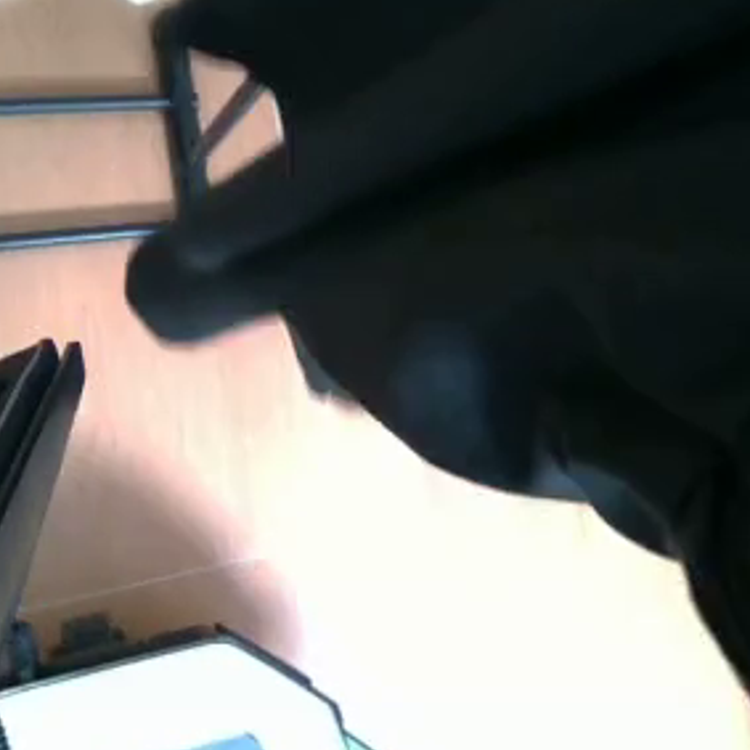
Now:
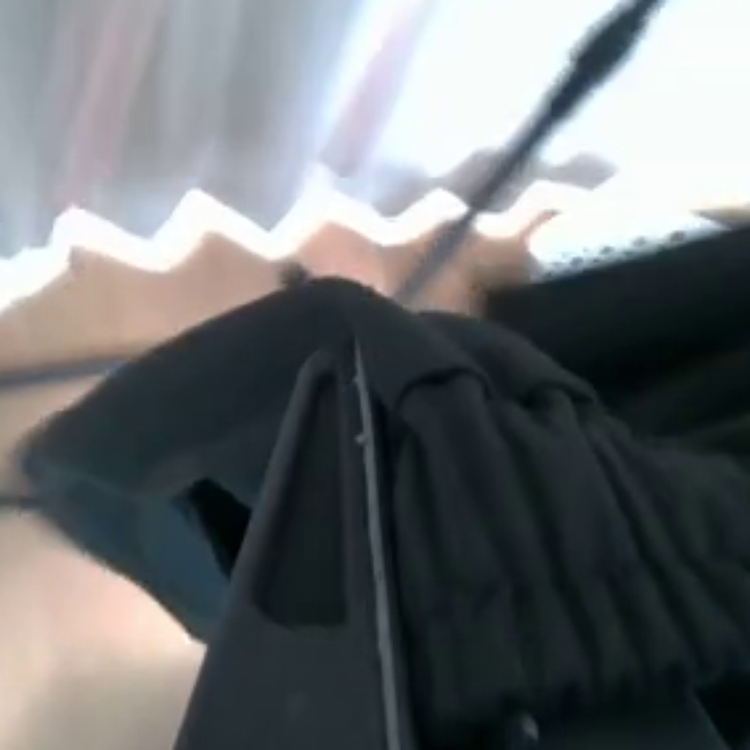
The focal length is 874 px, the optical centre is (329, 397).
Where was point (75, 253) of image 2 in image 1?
out of view
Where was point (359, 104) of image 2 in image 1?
out of view
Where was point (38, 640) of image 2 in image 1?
out of view
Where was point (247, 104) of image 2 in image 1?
out of view
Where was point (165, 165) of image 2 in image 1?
out of view
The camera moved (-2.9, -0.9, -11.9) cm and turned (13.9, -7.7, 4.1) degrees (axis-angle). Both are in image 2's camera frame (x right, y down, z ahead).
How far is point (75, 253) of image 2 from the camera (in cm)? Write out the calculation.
In image 1: out of view, so can't triangulate
Estimated depth ≈ 129.0 cm
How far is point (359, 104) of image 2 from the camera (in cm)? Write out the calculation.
In image 1: out of view, so can't triangulate
Estimated depth ≈ 106.6 cm
